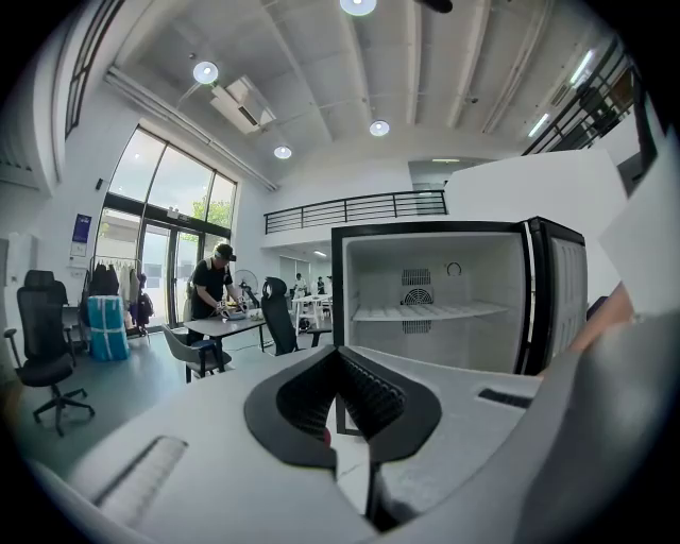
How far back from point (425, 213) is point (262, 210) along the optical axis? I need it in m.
Point (262, 210) sits 1.03 m further back.
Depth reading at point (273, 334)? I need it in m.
Point (273, 334) sits about 1.02 m away.
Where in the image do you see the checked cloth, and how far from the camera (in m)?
I'd need a view that shows the checked cloth, and this one doesn't.
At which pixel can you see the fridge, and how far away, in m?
(446, 287), 0.43 m
